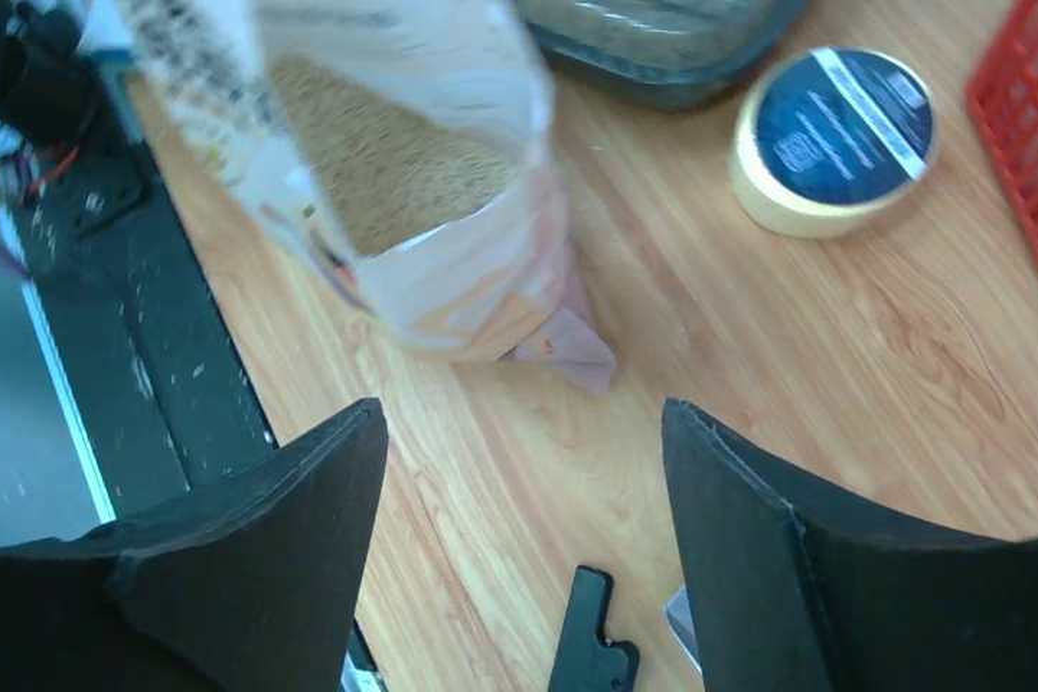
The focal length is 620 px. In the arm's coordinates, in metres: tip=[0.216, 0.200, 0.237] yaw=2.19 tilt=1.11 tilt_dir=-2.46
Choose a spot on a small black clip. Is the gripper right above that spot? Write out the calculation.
Small black clip: at (594, 662)
Going straight down, the gripper lands at: (565, 460)
Error right in the picture ≈ 0.015 m
Error up in the picture ≈ -0.109 m
Picture right, in the arm's axes = (cos(yaw), sin(yaw)) = (cos(2.19), sin(2.19)) = (-0.580, 0.814)
Picture up, in the arm's axes = (-sin(yaw), cos(yaw)) = (-0.814, -0.580)
Move = error right × picture right + error up × picture up = 0.015 × (-0.580, 0.814) + (-0.109) × (-0.814, -0.580) = (0.080, 0.075) m
Target = tip + move = (0.216, 0.200) + (0.080, 0.075) = (0.296, 0.275) m
Distance to move = √(0.080² + 0.075²) = 0.110 m
Lined up (within 0.02 m)? 0.110 ≥ 0.02, so no
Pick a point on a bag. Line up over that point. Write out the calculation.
Bag: at (472, 291)
Going straight down, the gripper lands at: (565, 460)
Error right in the picture ≈ -0.027 m
Error up in the picture ≈ 0.062 m
Picture right, in the arm's axes = (cos(yaw), sin(yaw)) = (cos(2.19), sin(2.19)) = (-0.580, 0.814)
Picture up, in the arm's axes = (-sin(yaw), cos(yaw)) = (-0.814, -0.580)
Move = error right × picture right + error up × picture up = -0.027 × (-0.580, 0.814) + 0.062 × (-0.814, -0.580) = (-0.035, -0.058) m
Target = tip + move = (0.216, 0.200) + (-0.035, -0.058) = (0.181, 0.142) m
Distance to move = √((-0.035)² + (-0.058)²) = 0.068 m
Already lined up (within 0.02 m)? 0.068 ≥ 0.02, so no
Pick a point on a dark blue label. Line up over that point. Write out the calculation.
Dark blue label: at (845, 111)
Going straight down, the gripper lands at: (565, 460)
Error right in the picture ≈ 0.164 m
Error up in the picture ≈ 0.187 m
Picture right, in the arm's axes = (cos(yaw), sin(yaw)) = (cos(2.19), sin(2.19)) = (-0.580, 0.814)
Picture up, in the arm's axes = (-sin(yaw), cos(yaw)) = (-0.814, -0.580)
Move = error right × picture right + error up × picture up = 0.164 × (-0.580, 0.814) + 0.187 × (-0.814, -0.580) = (-0.247, 0.025) m
Target = tip + move = (0.216, 0.200) + (-0.247, 0.025) = (-0.031, 0.225) m
Distance to move = √((-0.247)² + 0.025²) = 0.248 m
Already lined up (within 0.02 m)? 0.248 ≥ 0.02, so no
